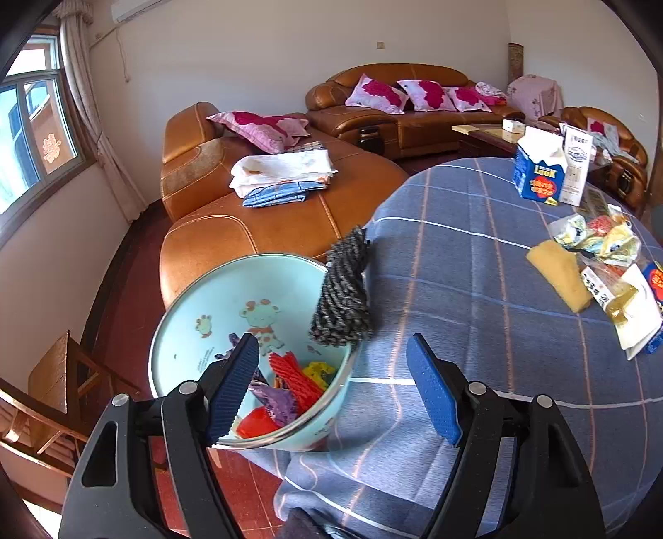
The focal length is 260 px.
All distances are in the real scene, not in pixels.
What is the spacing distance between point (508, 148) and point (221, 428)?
1464 millimetres

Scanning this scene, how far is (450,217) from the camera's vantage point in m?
0.28

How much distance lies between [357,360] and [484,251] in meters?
0.17

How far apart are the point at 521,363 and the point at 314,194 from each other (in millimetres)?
803

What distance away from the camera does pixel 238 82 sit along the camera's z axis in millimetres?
1782

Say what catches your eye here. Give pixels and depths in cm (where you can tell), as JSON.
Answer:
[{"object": "orange leather sofa", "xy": [290, 220], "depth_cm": 79.7}, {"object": "light blue basin", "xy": [199, 315], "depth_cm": 29.5}, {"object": "dark grey knitted cloth", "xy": [344, 290], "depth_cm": 19.2}, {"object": "blue plaid cloth", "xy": [477, 290], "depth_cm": 19.9}, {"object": "wooden chair", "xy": [58, 373]}]

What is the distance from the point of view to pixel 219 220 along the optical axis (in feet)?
2.73

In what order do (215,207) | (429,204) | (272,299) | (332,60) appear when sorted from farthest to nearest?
(332,60)
(215,207)
(272,299)
(429,204)

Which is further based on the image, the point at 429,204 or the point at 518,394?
the point at 429,204

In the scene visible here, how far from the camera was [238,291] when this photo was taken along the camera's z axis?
0.32 metres

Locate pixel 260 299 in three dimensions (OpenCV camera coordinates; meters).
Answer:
(-0.098, 0.038, 0.342)

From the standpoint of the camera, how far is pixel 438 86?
1.89 meters

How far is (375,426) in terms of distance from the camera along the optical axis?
177mm

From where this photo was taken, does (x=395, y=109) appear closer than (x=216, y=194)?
No

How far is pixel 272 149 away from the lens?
48.26 inches

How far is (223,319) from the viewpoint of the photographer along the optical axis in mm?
326

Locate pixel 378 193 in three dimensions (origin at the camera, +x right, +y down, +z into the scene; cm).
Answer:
(16.1, -27.1, 83.8)

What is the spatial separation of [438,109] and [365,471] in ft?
8.38
